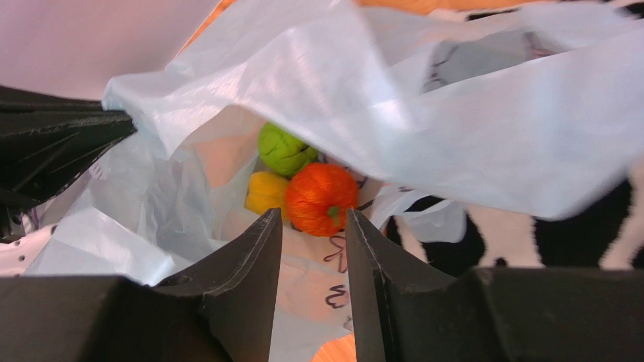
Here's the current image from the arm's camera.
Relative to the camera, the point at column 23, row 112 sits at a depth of seven inches.
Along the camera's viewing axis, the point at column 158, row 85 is eight inches out.
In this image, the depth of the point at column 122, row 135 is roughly eight inches.
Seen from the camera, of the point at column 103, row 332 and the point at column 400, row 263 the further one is the point at column 400, row 263.
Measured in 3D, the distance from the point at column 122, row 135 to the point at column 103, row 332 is eight inches.
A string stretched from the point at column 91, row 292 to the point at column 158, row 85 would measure seven inches.
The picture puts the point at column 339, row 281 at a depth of thirteen inches.
